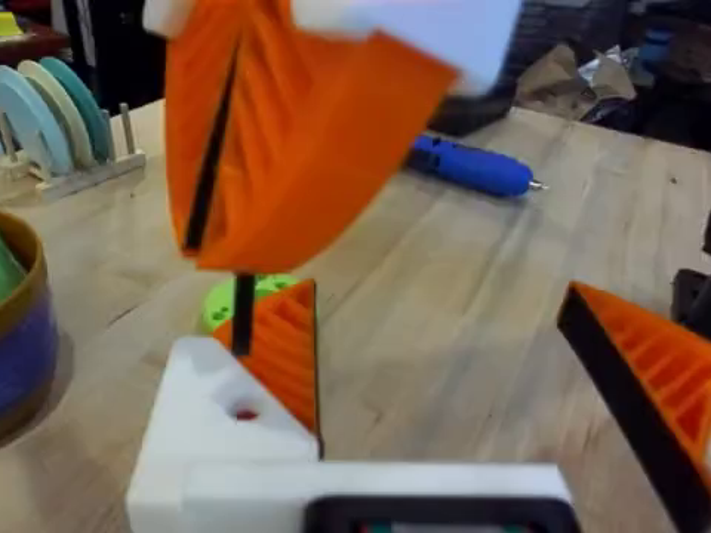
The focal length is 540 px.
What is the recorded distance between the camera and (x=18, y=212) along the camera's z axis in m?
0.505

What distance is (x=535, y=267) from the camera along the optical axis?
53.1 cm

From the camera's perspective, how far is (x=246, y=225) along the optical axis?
93 mm

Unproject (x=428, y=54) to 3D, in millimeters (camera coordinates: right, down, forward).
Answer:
(10, -28, 73)

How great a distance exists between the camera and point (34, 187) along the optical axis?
0.519m

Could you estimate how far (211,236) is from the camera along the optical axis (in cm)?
10.5

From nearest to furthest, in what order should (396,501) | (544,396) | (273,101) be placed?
(273,101)
(396,501)
(544,396)

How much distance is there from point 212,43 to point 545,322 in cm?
41.3

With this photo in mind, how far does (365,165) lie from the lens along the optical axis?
8.3 cm

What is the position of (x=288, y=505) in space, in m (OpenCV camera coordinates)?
(-0.015, 0.053, 0.119)

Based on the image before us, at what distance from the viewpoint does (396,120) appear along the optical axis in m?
0.078

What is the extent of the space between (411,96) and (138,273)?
0.423m

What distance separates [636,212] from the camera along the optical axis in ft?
2.134

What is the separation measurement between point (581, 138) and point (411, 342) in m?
0.566

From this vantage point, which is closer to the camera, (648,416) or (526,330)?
(648,416)

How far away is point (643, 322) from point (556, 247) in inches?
17.10

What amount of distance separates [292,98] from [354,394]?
1.020ft

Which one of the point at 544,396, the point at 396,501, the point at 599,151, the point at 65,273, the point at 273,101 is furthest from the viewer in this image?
the point at 599,151

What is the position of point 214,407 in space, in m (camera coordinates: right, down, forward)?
(-0.040, 0.040, 0.150)

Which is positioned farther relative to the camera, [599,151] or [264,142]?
[599,151]

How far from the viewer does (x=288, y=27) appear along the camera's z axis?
3.38 inches

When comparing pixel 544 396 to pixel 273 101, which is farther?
pixel 544 396

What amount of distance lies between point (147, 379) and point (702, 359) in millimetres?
320
